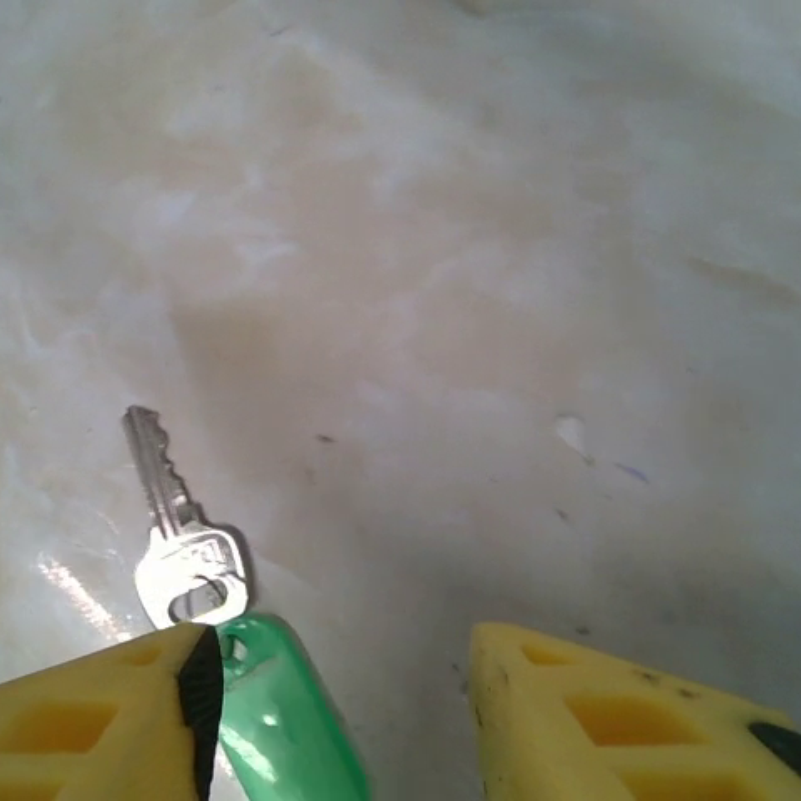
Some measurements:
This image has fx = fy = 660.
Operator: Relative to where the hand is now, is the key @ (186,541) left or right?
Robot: Left.
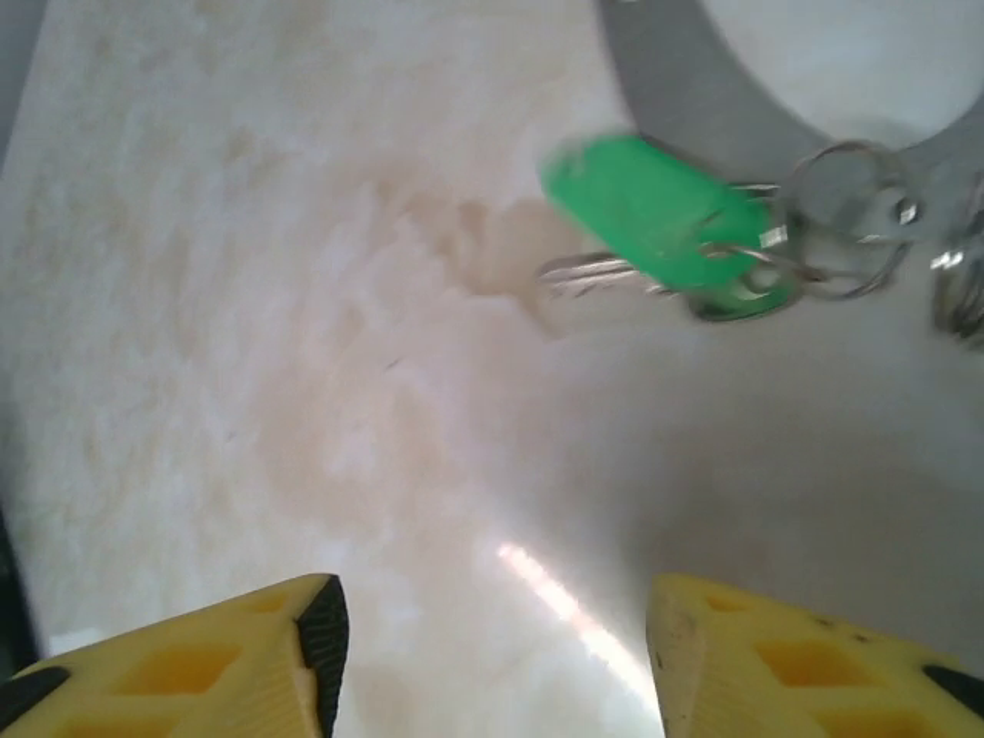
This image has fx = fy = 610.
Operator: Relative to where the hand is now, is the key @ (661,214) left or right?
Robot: Right.
